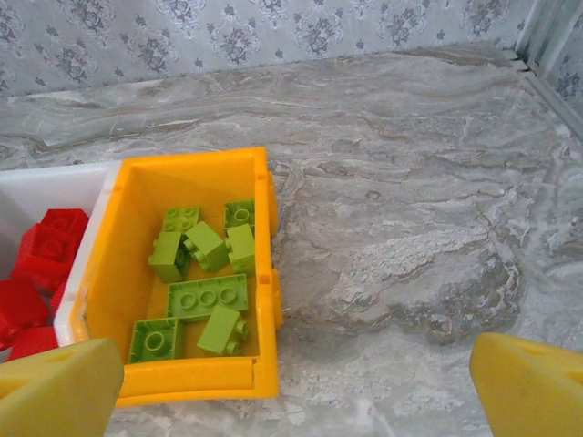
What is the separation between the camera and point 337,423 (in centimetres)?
23.7

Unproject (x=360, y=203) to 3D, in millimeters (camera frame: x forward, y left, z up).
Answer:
(349, -66, 15)

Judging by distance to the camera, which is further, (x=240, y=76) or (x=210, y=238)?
(x=240, y=76)

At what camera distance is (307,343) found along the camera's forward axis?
10.64 inches

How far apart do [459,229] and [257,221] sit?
0.628 feet

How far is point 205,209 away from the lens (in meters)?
0.34

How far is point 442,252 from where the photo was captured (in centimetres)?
30.9

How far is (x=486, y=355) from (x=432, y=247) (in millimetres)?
238

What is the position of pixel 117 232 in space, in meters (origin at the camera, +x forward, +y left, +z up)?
(0.255, 0.127, -0.010)

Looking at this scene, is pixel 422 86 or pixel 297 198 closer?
pixel 297 198

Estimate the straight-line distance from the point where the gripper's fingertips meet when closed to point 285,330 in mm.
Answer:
192

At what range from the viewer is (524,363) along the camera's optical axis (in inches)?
2.91

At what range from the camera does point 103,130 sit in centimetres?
45.1

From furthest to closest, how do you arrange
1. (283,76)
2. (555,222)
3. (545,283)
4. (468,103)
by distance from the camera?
(283,76) → (468,103) → (555,222) → (545,283)

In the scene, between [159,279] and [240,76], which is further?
[240,76]

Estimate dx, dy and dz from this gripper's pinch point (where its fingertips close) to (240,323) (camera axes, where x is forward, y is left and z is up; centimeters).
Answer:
(15.8, 3.8, -3.9)

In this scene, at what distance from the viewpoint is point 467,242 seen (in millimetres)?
313

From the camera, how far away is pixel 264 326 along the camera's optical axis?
213 mm

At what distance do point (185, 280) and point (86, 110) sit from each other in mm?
326

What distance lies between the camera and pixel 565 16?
465mm

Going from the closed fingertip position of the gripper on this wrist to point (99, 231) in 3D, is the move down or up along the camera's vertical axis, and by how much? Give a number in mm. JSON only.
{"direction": "up", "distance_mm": 26}

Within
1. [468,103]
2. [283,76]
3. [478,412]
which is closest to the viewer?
[478,412]

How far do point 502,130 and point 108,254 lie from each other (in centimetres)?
41.3

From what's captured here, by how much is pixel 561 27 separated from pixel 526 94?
0.13 m

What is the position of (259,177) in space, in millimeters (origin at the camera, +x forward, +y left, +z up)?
(274, 26, 32)

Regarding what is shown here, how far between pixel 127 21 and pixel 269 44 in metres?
0.19

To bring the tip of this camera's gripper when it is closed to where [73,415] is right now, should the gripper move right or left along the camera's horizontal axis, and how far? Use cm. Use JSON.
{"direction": "left", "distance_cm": 4.8}
